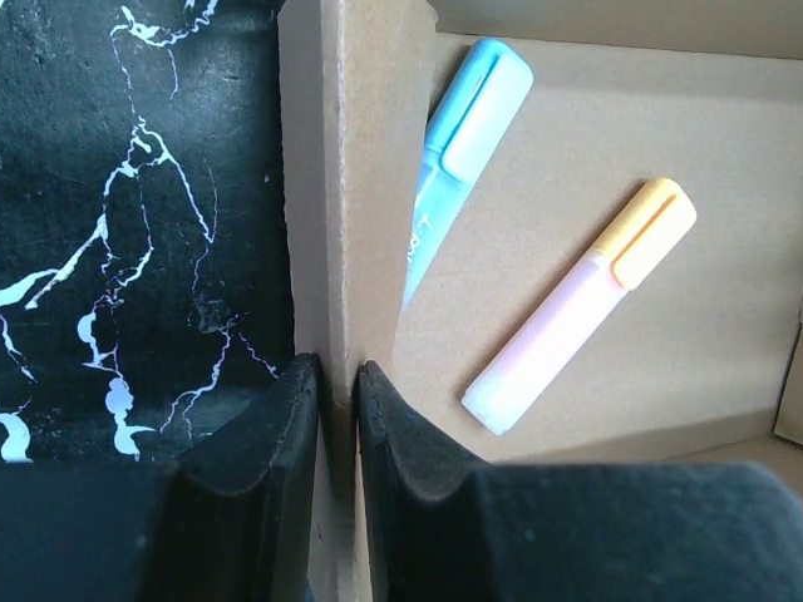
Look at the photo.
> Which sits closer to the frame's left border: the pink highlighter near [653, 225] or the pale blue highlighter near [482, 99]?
the pale blue highlighter
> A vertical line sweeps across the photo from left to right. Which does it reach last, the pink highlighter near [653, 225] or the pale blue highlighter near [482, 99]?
the pink highlighter
